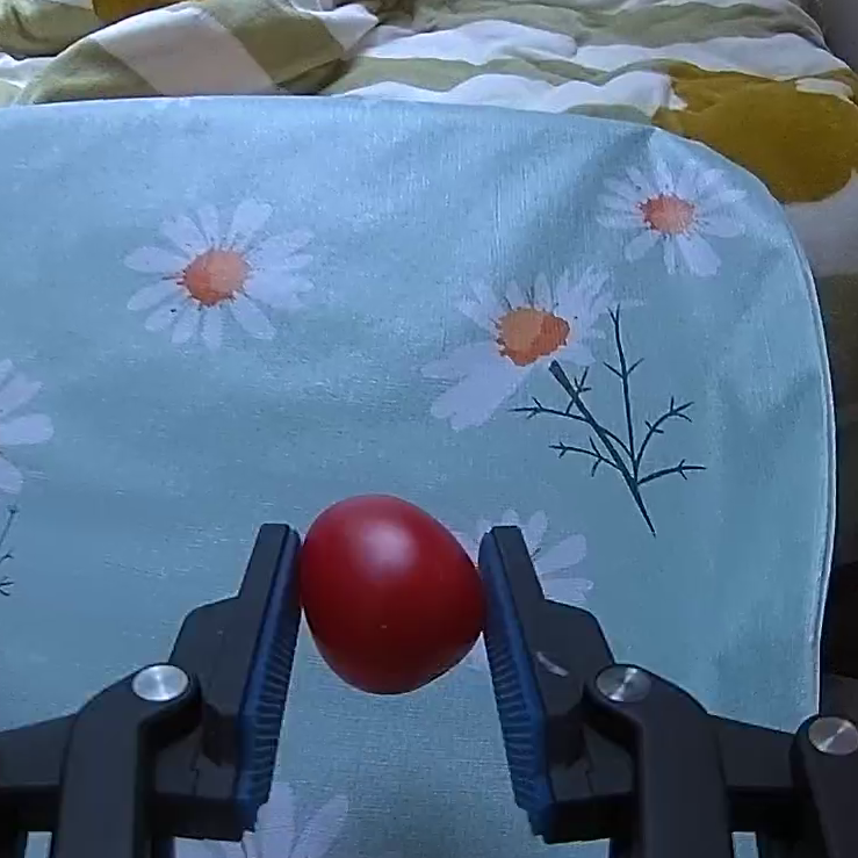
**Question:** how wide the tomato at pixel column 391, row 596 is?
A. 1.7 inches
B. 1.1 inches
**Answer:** B. 1.1 inches

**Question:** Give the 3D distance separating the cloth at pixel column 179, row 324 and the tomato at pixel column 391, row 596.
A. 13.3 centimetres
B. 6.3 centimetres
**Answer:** A. 13.3 centimetres

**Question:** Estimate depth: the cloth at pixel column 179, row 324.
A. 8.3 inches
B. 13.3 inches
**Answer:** A. 8.3 inches

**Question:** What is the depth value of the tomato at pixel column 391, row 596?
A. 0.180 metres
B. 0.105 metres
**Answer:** B. 0.105 metres

